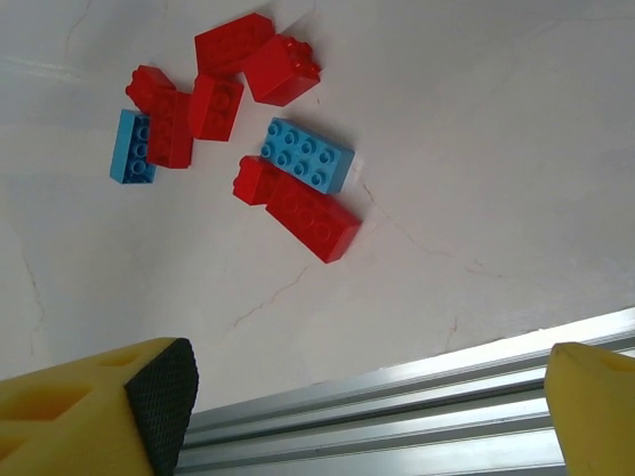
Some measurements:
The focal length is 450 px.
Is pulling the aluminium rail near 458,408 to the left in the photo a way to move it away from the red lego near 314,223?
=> No.
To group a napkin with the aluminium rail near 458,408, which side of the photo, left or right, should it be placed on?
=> Right.
